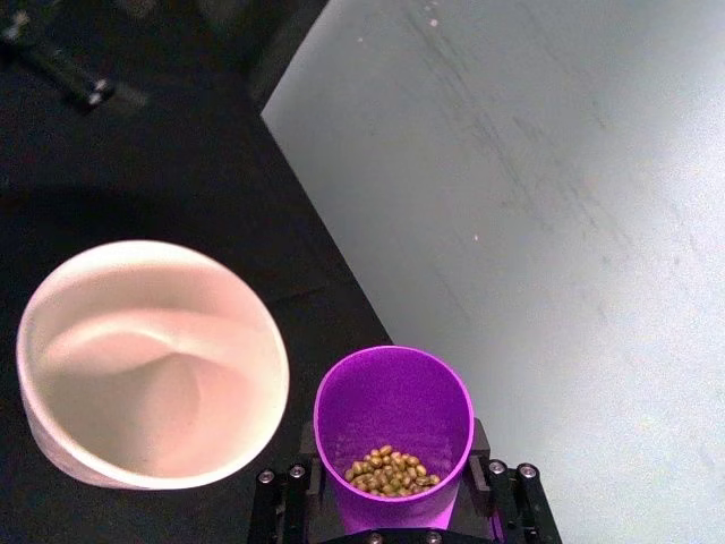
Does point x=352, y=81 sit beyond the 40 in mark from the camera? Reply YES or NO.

NO

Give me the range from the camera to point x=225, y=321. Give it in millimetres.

285 mm

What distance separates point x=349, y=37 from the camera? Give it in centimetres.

80.1 cm

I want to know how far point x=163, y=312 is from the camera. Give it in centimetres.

28.2 cm

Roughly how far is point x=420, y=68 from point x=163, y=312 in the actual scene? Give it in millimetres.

620 mm

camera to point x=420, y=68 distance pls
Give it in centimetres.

73.3 cm

